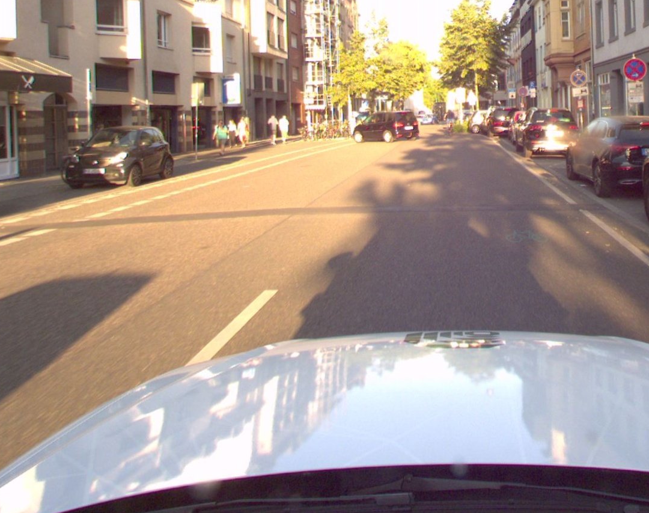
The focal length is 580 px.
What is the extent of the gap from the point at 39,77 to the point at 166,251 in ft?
42.1

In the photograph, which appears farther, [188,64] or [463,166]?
[188,64]

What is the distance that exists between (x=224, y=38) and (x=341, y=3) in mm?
36915

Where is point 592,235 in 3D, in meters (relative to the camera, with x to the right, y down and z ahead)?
(3.25, -0.19, 6.80)

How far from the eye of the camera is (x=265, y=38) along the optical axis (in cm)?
3729

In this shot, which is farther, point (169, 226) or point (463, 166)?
point (463, 166)

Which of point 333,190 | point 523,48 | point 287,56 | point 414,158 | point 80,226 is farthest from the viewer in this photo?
point 523,48

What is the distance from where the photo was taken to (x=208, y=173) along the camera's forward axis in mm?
18996

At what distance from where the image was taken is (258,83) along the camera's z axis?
1550 inches

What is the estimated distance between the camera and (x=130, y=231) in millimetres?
9167

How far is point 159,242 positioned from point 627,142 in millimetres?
7317

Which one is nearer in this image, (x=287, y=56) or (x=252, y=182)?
(x=252, y=182)

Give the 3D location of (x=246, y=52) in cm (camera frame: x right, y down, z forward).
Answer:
(-500, -1260, 3676)

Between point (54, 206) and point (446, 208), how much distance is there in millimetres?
8462

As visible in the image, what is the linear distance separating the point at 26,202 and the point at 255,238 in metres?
8.61

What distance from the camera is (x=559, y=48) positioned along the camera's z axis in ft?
96.7

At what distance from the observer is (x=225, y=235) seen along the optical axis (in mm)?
8017

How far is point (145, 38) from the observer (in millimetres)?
25366

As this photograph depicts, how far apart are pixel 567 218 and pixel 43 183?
15272 millimetres

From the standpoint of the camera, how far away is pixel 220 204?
11198 millimetres

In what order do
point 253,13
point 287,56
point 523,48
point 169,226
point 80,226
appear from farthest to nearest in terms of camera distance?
point 523,48
point 287,56
point 253,13
point 80,226
point 169,226

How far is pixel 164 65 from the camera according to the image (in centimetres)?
2725

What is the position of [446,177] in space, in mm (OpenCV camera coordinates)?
(2787, -1711, 13176)
